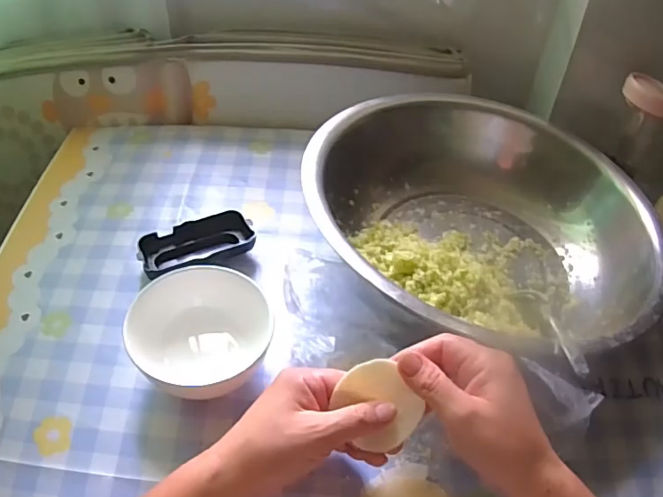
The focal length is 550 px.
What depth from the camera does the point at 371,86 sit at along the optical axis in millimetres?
664

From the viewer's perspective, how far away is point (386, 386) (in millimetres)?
346

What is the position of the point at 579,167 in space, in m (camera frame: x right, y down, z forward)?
(0.261, -0.094, 0.537)

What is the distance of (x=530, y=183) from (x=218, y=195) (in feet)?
1.105

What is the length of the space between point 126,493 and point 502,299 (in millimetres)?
356

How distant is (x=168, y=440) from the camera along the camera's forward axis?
1.261 feet

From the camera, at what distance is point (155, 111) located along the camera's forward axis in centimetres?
70.2

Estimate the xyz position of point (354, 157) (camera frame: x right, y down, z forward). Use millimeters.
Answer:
(25, -99, 591)

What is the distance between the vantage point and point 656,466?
39.8cm

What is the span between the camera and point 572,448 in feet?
1.329

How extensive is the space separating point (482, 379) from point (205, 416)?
0.700 ft

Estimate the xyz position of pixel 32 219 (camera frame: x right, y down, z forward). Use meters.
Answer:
(-0.331, -0.043, 0.547)

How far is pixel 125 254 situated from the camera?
1.702 ft

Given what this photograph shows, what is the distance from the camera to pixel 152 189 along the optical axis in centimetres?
59.8

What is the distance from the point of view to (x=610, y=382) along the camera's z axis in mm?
455
